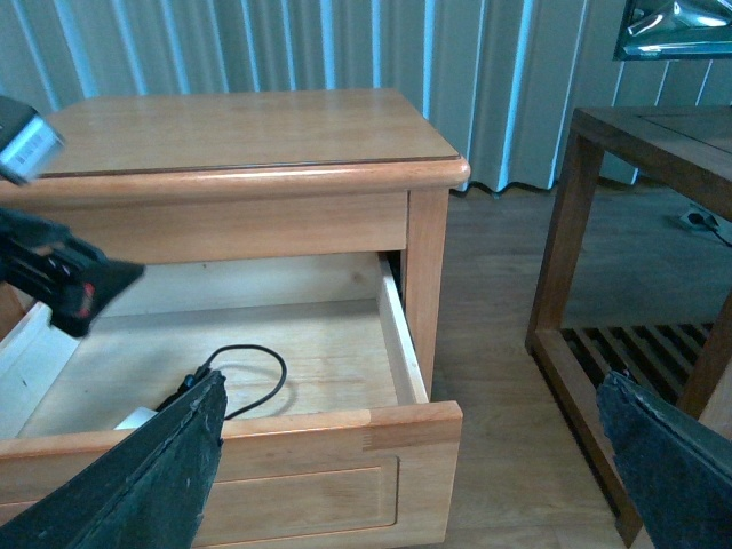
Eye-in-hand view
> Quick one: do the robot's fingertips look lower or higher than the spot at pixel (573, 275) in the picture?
Lower.
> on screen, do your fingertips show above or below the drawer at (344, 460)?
Above.
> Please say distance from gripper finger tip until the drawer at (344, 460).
0.204 m.
